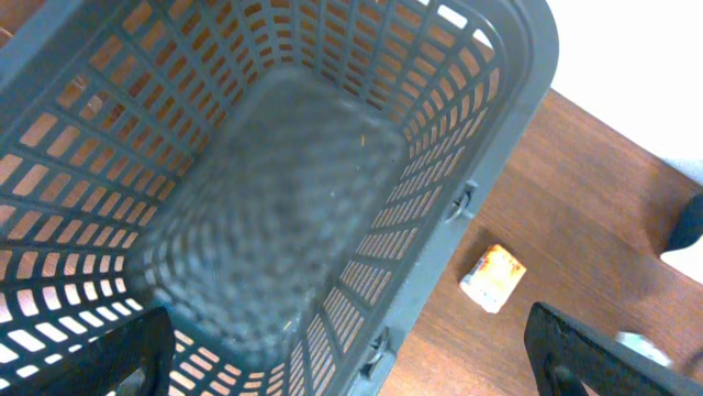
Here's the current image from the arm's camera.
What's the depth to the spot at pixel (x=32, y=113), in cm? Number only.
23.4
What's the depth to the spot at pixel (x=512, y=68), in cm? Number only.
24.6
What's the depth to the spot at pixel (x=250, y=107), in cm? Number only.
48.8
